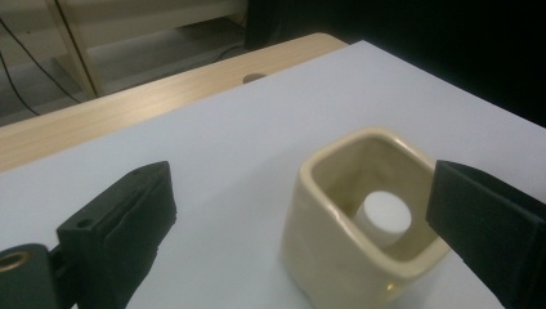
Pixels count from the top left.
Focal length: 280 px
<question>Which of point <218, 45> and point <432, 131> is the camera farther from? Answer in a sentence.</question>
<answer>For point <218, 45> versus point <432, 131>, the deeper object is point <218, 45>.</answer>
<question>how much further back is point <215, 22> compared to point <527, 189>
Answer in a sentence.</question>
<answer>Taking point <527, 189> as the reference, point <215, 22> is farther away by 176.8 centimetres.</answer>
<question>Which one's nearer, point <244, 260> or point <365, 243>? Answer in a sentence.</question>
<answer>Looking at point <244, 260> and point <365, 243>, what sits nearer the lens is point <365, 243>.</answer>
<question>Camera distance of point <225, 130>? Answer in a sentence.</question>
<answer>The range from the camera to point <225, 130> is 32.7 centimetres.</answer>
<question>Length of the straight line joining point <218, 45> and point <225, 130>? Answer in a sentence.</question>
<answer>The direct distance between point <218, 45> and point <225, 130> works out to 170.4 centimetres.</answer>
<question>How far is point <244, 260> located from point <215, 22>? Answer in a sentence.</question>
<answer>The segment joining point <244, 260> and point <215, 22> has a length of 218.2 centimetres.</answer>
